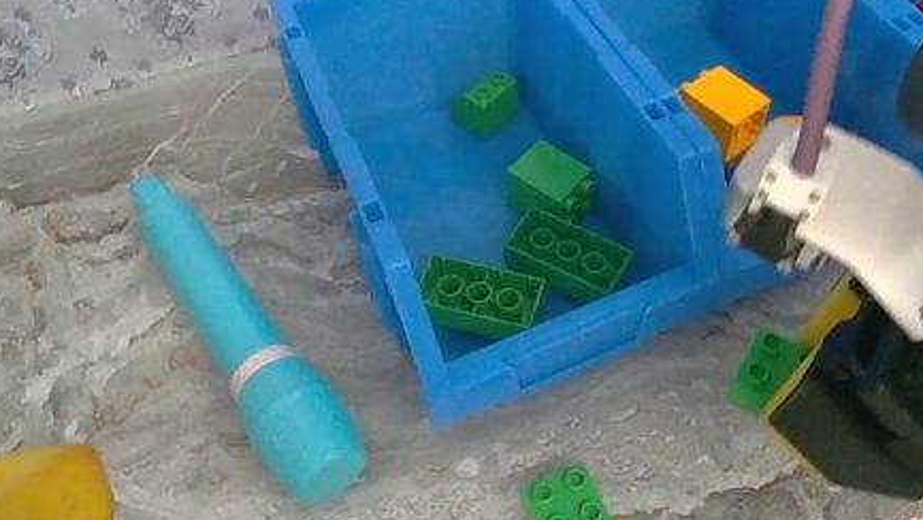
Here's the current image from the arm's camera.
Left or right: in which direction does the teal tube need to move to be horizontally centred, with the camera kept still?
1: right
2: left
1
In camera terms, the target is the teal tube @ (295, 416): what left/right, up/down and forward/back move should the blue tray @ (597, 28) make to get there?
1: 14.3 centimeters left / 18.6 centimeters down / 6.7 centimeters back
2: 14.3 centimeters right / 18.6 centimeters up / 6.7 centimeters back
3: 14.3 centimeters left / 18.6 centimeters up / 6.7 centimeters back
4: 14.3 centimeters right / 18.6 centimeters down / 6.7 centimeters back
1
